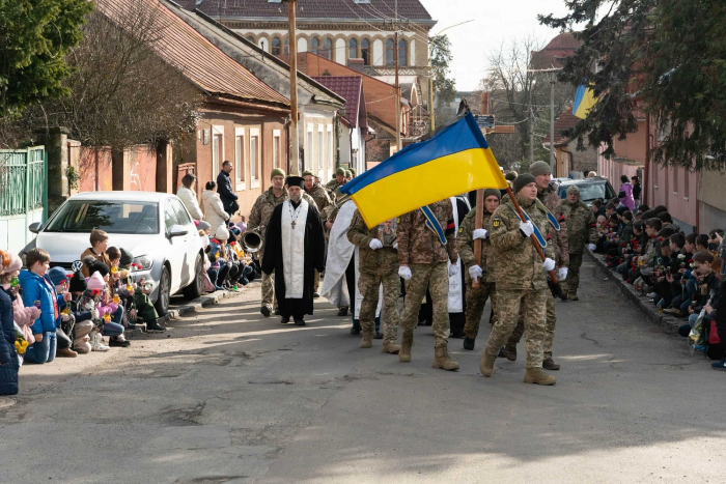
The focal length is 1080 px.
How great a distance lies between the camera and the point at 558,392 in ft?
29.6

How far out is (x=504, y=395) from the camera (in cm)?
884

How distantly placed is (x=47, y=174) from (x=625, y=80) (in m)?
15.5

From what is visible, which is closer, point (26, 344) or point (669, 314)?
point (26, 344)

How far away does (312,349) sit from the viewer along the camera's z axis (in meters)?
11.4

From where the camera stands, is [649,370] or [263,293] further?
[263,293]

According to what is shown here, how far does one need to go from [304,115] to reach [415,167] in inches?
1186

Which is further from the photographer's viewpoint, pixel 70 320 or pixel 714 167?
pixel 714 167

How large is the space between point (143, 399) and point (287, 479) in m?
2.68

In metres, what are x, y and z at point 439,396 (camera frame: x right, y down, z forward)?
(0.61, 1.25, 8.74)

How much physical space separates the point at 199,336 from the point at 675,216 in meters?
19.6

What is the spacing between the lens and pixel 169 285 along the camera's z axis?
556 inches

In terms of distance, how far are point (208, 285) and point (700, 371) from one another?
8.61 metres

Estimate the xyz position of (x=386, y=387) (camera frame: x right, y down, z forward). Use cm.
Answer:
(20, 123, 916)

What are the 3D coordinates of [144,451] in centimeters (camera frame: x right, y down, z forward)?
(-140, 135, 696)

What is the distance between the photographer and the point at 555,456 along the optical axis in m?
6.83

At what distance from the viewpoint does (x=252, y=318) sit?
14250mm

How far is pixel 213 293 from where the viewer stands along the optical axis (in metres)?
16.9

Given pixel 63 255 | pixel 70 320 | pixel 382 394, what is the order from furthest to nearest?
pixel 63 255 > pixel 70 320 > pixel 382 394

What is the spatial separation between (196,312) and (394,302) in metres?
4.87

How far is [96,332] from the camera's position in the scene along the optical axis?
1124 centimetres

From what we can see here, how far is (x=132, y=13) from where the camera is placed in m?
21.7

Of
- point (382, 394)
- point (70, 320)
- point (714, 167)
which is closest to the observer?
point (382, 394)
